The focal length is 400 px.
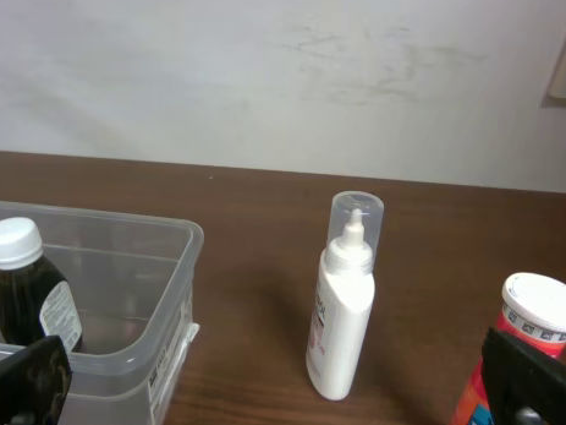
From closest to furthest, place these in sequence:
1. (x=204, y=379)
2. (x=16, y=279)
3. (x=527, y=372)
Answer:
(x=527, y=372)
(x=16, y=279)
(x=204, y=379)

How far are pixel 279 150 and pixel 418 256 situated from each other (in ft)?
0.89

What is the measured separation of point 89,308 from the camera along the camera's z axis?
0.33m

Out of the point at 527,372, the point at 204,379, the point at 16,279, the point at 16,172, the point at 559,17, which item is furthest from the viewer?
the point at 16,172

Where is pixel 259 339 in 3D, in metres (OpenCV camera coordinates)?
(-0.019, 0.104, 0.322)

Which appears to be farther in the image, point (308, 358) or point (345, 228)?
point (308, 358)

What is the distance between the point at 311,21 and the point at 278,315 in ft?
1.28

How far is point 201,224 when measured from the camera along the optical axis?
1.551ft

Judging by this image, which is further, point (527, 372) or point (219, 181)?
point (219, 181)

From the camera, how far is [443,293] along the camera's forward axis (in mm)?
397

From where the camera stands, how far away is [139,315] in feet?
1.07

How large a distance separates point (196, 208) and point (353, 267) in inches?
12.36

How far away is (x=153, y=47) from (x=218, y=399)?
0.48 metres

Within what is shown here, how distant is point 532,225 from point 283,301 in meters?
0.37

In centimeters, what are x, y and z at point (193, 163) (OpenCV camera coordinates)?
(-14.5, -7.9, 63.6)

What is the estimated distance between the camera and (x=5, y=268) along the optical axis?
22.7cm

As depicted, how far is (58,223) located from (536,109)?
0.62 meters

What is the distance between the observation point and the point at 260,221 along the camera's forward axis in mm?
493

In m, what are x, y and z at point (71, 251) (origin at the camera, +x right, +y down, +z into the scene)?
(-0.165, 0.031, 0.299)

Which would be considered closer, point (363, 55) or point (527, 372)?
point (527, 372)

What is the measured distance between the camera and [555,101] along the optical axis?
0.57 meters

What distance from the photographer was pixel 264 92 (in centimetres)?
57.7

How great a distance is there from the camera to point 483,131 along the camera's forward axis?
1.949ft
